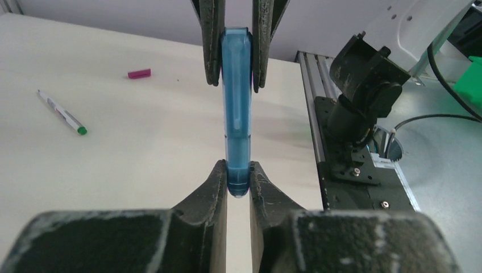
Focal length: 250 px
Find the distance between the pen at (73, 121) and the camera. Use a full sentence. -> The camera is separated from the pen at (73, 121) by 336 mm.
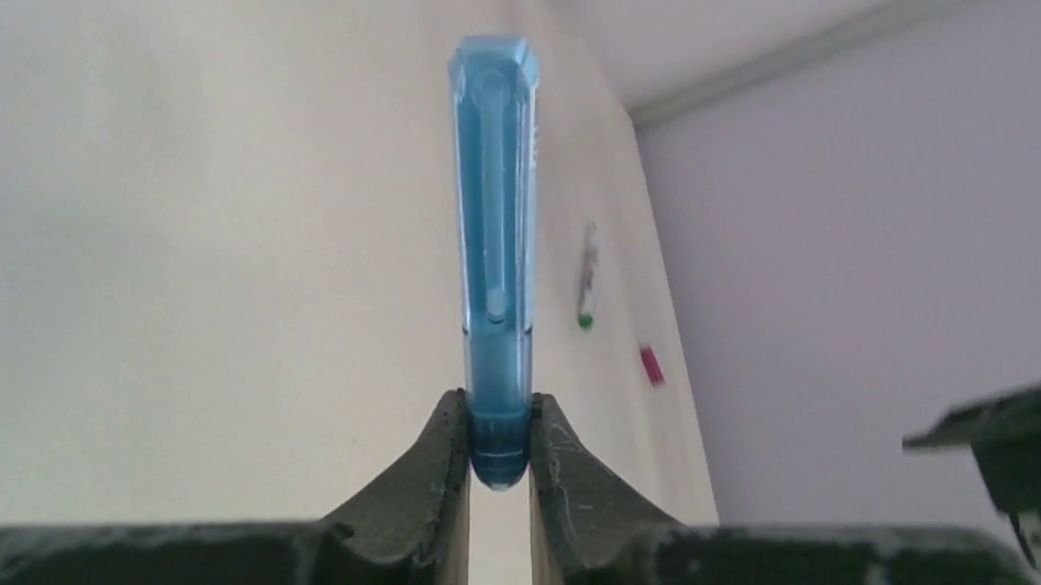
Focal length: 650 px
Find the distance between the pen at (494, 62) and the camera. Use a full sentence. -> The camera is separated from the pen at (494, 62) by 98 mm.
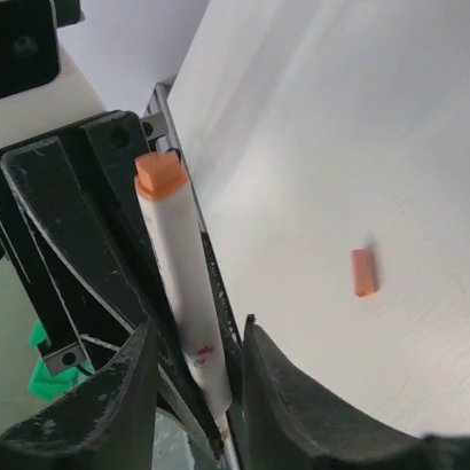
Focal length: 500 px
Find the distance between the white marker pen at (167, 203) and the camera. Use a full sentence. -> The camera is separated from the white marker pen at (167, 203) by 112 mm.
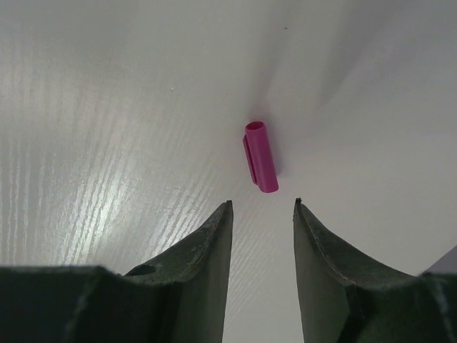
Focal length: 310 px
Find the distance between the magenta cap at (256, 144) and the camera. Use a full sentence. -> The camera is separated from the magenta cap at (256, 144) by 161 mm.
